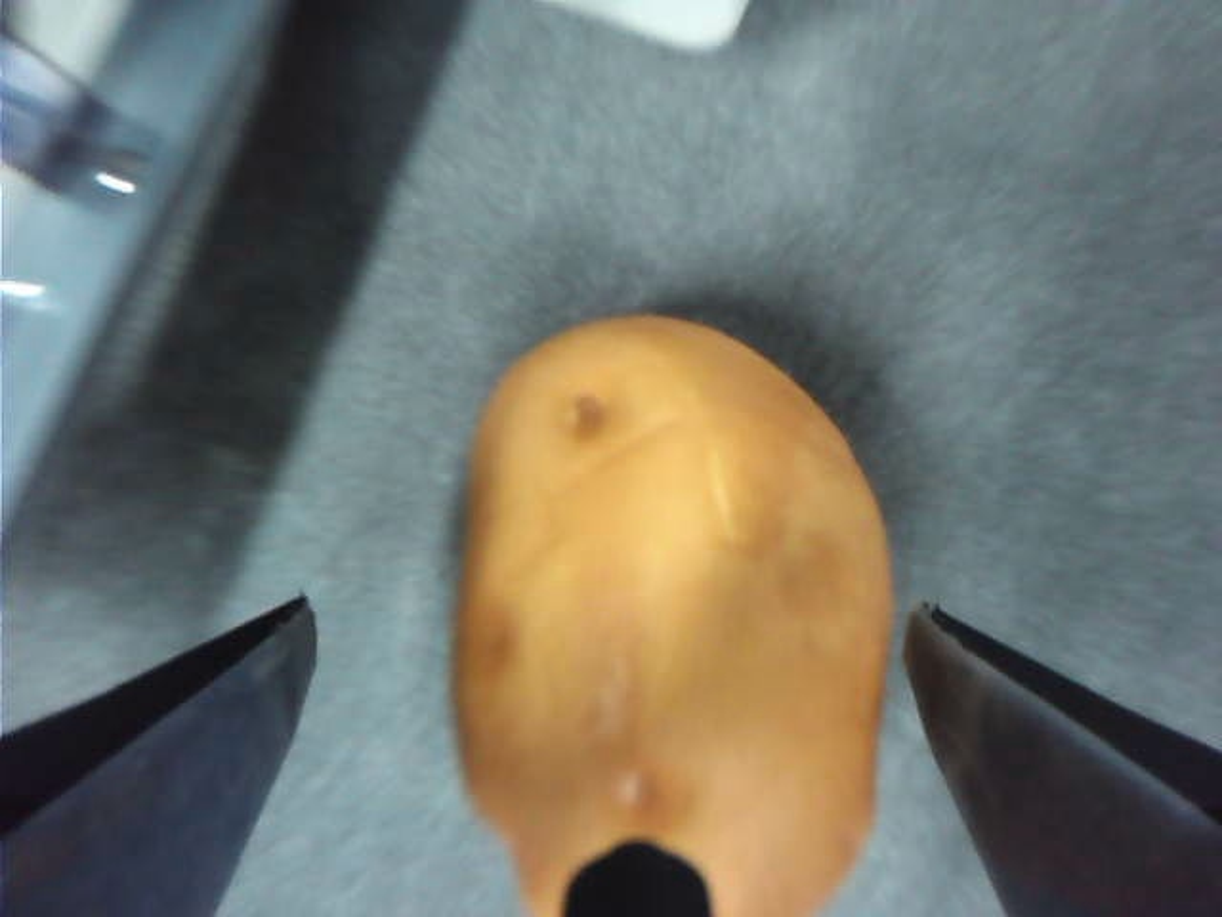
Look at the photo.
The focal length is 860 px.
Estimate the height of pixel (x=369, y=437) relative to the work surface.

0 mm.

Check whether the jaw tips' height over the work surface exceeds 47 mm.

No.

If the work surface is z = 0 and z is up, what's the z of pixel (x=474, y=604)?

41 mm.

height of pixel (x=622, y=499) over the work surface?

53 mm.

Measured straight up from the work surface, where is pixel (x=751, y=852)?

55 mm.

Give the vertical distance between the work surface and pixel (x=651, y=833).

57 mm.

